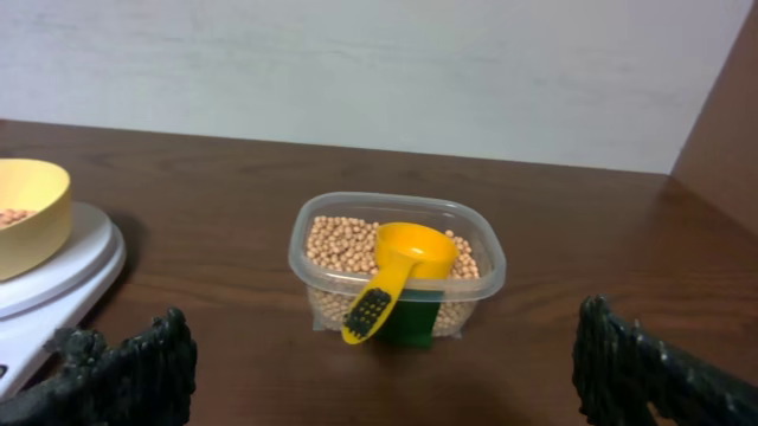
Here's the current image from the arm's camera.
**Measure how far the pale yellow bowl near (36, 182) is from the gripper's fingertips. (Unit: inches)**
The fingertips are 14.2 in from the pale yellow bowl near (36, 182).

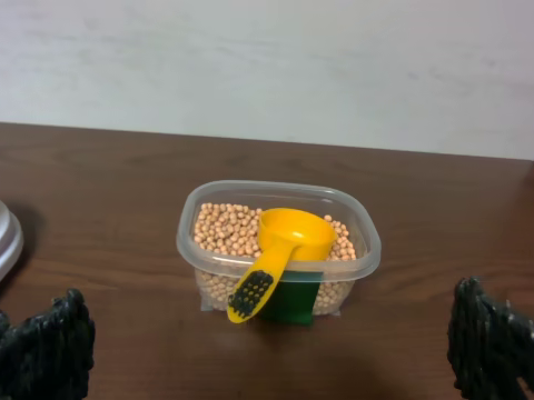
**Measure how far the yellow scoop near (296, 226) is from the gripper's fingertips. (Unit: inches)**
The fingertips are 8.9 in from the yellow scoop near (296, 226).

